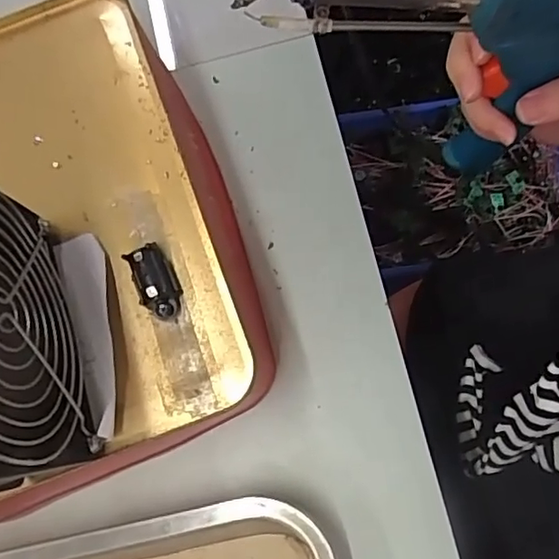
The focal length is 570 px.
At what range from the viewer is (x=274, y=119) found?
0.35m

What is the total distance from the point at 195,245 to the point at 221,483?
13.3 cm

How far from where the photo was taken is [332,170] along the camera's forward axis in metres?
0.35

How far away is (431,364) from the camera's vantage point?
0.46 metres

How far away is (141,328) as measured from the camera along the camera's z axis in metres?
0.27

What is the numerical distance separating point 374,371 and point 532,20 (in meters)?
0.19

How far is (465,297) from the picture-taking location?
0.49 m

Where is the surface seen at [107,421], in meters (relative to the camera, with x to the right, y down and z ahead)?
(-0.075, 0.062, 0.256)

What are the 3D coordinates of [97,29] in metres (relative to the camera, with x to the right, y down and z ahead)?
(-0.096, -0.133, 0.305)

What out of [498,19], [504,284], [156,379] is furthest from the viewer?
[504,284]

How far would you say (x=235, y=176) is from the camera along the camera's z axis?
1.142ft

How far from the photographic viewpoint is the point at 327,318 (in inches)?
12.84

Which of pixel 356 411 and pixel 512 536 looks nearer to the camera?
pixel 356 411

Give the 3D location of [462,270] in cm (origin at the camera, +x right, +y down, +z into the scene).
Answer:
(16.8, -0.9, 51.1)

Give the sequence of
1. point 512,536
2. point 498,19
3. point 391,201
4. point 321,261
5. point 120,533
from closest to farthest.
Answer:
point 498,19, point 120,533, point 321,261, point 512,536, point 391,201

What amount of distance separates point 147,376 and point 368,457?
12.9cm

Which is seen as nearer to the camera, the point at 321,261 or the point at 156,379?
the point at 156,379

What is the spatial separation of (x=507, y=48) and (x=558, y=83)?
39mm

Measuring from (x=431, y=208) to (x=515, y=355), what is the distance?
38.9 centimetres

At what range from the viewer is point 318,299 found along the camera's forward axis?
0.33m

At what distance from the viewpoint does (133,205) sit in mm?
287

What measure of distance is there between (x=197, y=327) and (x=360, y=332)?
0.324ft

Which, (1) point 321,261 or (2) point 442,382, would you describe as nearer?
(1) point 321,261
